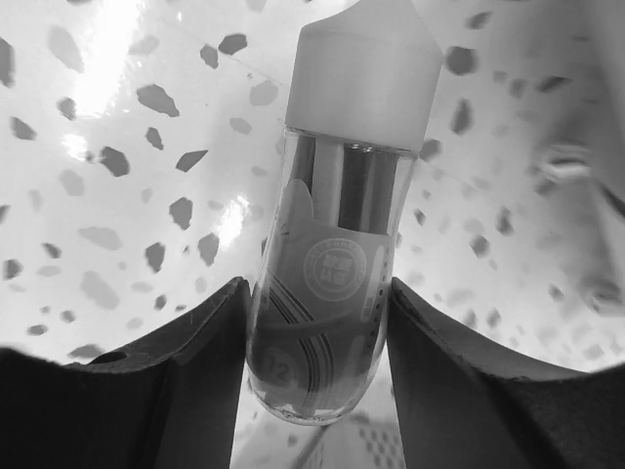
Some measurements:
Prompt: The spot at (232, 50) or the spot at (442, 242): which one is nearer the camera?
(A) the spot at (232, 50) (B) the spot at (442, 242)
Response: A

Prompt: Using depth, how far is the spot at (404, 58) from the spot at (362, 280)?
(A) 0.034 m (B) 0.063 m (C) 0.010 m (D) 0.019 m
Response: B

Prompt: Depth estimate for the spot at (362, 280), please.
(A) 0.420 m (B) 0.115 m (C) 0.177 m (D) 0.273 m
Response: B

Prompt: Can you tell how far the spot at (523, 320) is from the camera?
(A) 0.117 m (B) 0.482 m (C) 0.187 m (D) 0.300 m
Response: D

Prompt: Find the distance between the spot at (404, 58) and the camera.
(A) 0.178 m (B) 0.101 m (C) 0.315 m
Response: B

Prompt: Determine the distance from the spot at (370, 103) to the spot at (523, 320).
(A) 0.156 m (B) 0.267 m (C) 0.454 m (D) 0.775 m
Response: B

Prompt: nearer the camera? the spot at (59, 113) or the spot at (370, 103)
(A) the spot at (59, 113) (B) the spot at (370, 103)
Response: B

